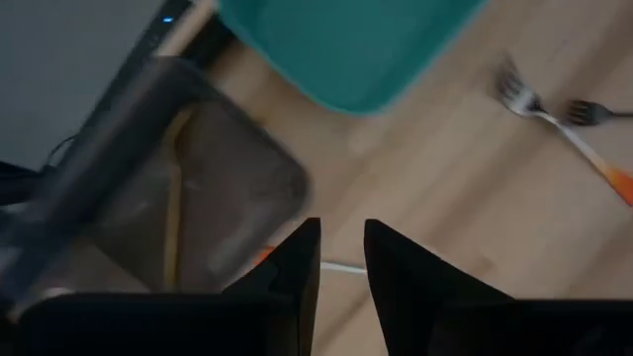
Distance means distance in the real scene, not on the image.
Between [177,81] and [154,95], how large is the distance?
0.070 ft

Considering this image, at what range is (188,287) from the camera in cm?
28.8

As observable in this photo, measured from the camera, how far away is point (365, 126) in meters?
0.283

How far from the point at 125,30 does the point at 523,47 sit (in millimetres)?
1215

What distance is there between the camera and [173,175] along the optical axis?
0.912 feet

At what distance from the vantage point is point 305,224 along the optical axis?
0.099 metres

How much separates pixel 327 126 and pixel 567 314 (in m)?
0.256

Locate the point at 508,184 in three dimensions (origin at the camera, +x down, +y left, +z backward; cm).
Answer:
(0.3, -17.4, -29.1)

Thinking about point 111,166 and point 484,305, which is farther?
point 111,166

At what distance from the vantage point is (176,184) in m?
0.279

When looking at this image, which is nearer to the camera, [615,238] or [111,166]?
[111,166]

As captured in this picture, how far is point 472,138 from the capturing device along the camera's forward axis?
287 mm

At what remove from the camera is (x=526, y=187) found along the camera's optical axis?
0.292 metres

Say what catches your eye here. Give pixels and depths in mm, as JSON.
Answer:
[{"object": "gold fork", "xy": [174, 198], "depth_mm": 280}]

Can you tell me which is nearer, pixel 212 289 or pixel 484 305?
pixel 484 305

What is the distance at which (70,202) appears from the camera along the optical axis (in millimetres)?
257

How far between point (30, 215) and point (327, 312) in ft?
0.854

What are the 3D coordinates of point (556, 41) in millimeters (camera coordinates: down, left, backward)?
(-124, -210, -280)
